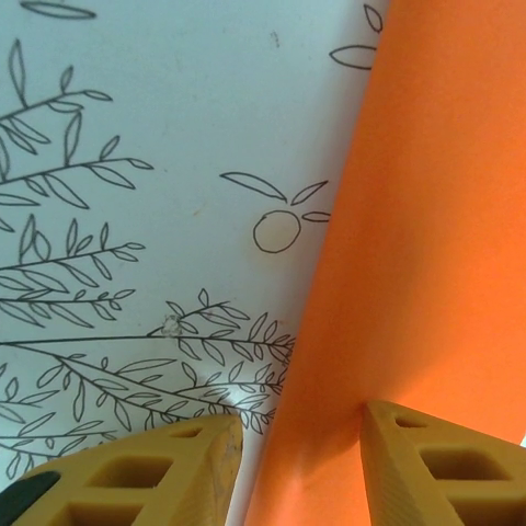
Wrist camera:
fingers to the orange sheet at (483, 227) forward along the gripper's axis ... 0.009 metres
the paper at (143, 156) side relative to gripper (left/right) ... Left
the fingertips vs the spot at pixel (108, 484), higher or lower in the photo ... Higher
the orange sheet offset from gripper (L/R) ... 0.036 metres to the right
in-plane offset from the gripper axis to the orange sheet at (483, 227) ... 0.036 metres to the right; 0.042 metres up
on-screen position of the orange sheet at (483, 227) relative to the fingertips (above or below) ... Above
